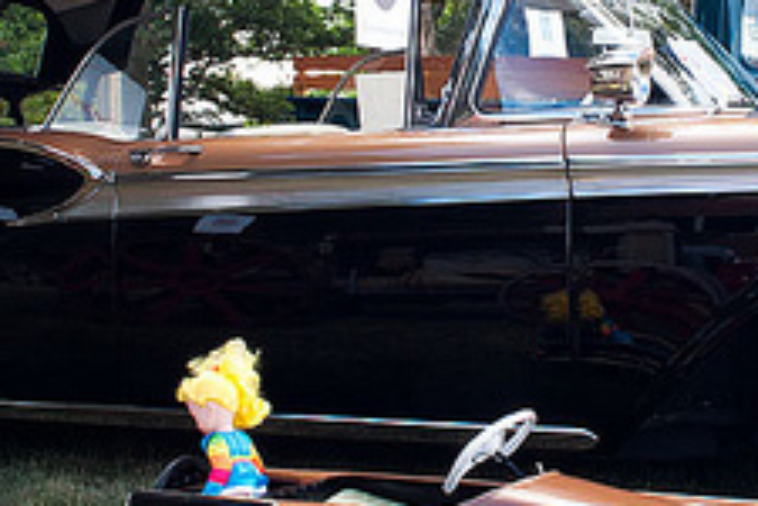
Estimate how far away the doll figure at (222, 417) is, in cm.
312.1
